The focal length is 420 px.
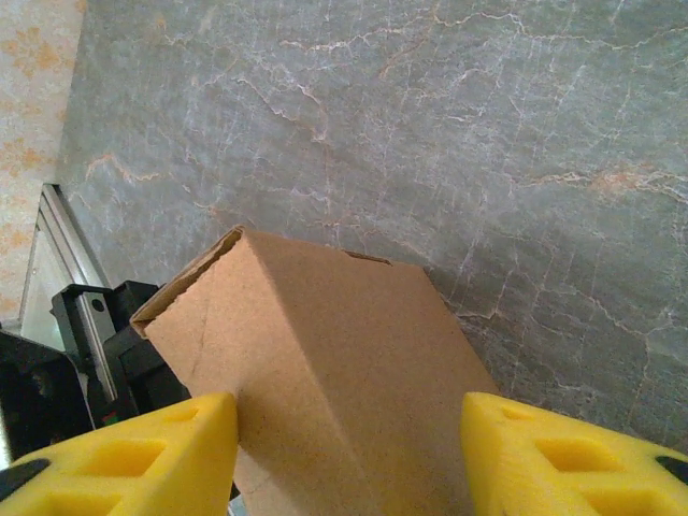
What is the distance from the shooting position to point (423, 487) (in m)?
0.091

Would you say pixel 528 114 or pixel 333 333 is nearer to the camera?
pixel 333 333

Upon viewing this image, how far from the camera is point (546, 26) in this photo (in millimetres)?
170

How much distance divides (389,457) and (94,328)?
0.418ft

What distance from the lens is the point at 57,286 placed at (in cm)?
58.6

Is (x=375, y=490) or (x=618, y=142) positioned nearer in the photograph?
(x=375, y=490)

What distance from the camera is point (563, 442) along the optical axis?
2.78 inches

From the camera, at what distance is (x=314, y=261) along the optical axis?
0.111m

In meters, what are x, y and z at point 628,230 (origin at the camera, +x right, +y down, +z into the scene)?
(0.106, -0.009, 0.157)

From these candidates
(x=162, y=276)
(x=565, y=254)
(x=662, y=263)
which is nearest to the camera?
(x=662, y=263)

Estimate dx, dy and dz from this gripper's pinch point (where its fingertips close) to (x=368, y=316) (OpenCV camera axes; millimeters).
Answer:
(5, -18, 26)

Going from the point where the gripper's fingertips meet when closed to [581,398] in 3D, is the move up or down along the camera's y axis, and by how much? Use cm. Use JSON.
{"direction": "down", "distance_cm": 2.4}

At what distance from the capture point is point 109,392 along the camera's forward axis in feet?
0.482

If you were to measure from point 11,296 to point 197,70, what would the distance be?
0.596 metres

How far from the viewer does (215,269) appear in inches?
3.62

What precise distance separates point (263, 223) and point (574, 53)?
20.4 centimetres

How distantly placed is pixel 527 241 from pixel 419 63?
0.335 ft

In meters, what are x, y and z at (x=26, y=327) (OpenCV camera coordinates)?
(-0.544, 0.123, 0.703)

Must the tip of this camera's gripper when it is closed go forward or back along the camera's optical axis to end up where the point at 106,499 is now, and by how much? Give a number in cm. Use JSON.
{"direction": "back", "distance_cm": 3.5}

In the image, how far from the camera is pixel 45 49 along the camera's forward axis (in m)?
0.489

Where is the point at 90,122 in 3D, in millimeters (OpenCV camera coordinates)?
(-296, -152, 478)

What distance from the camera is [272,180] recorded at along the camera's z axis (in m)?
0.284

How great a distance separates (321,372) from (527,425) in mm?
39

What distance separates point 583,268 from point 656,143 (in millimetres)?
52

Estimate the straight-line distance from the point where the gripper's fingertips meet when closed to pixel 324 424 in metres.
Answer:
0.012

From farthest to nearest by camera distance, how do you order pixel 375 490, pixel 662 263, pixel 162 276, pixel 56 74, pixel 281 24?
pixel 56 74
pixel 162 276
pixel 281 24
pixel 662 263
pixel 375 490
